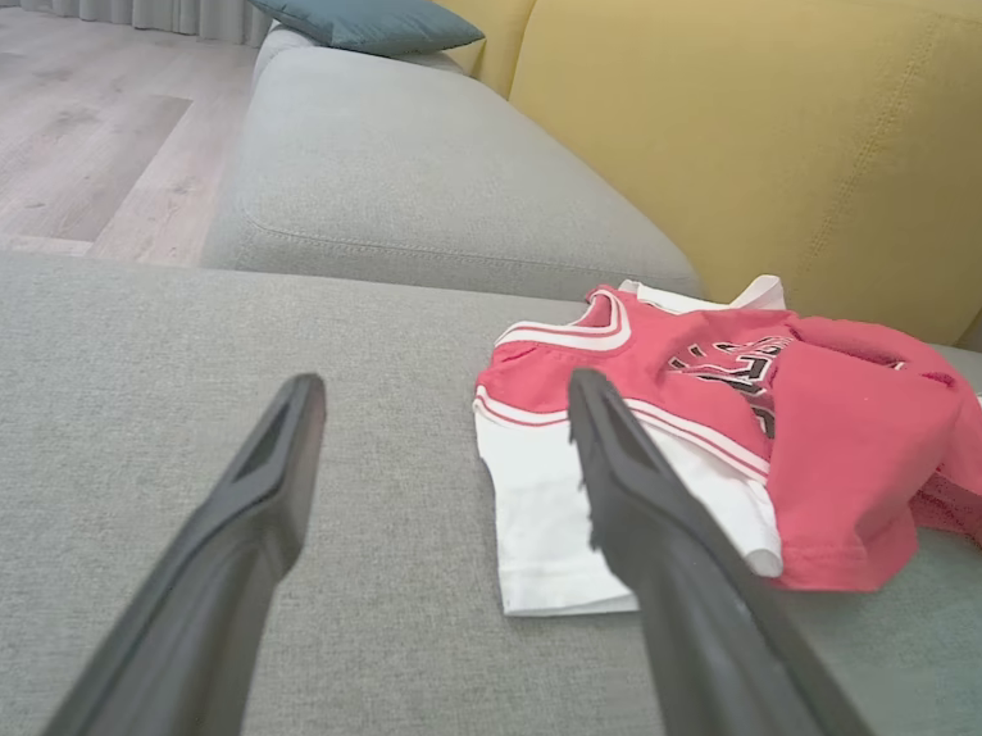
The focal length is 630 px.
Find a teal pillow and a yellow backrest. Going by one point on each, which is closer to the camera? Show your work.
Teal pillow: at (376, 18), depth ≈ 156.2 cm
Yellow backrest: at (827, 118), depth ≈ 64.1 cm
Comparison: 64.1 < 156.2
Closer to the camera: yellow backrest
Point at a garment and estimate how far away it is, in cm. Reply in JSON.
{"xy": [809, 416], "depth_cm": 28.0}
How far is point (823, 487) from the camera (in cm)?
26.2
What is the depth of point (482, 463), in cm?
29.4
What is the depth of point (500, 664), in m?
0.214
